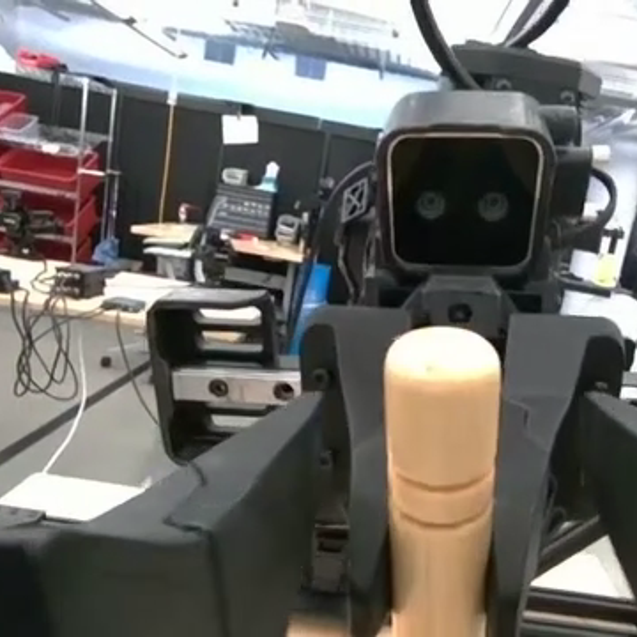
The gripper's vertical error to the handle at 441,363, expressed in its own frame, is 0.9 inches up.
